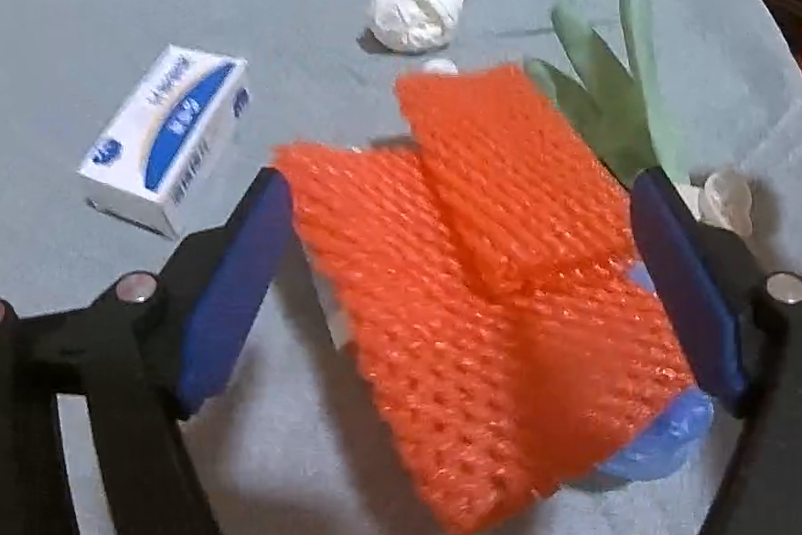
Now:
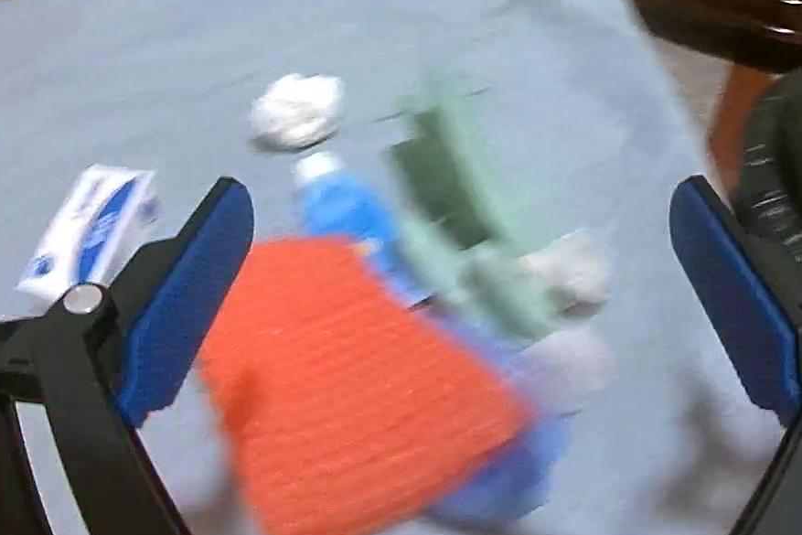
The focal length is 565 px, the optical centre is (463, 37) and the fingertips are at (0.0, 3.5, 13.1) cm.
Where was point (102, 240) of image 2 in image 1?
[184, 130]
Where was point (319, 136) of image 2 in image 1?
[433, 44]
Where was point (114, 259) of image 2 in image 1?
[196, 151]
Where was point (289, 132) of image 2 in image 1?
[410, 34]
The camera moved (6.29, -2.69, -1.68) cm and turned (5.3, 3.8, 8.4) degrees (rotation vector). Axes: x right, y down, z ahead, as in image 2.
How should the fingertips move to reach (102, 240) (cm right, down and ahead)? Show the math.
Same point in image 1: (184, 130)
Lens distortion: too large to triangulate
Depth ≈ 26.0 cm
Right of the camera ≈ -20.7 cm
Down from the camera ≈ 11.6 cm
Offset = (right, down, depth) − fingertips = (-20.7, 11.6, 26.0) − (0.0, 3.5, 13.1) = (-20.7, 8.1, 12.9) cm
If I closed now, would that point be between the fingertips? no
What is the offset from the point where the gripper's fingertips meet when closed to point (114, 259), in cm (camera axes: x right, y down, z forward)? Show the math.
Same point in image 1: (196, 151)
Lens distortion: too large to triangulate
Depth ≈ 25.7 cm
Right of the camera ≈ -19.8 cm
Down from the camera ≈ 12.6 cm
Offset = (right, down, depth) − fingertips = (-19.8, 12.6, 25.7) − (0.0, 3.5, 13.1) = (-19.8, 9.1, 12.6) cm
If I closed now, would that point be between the fingertips? no
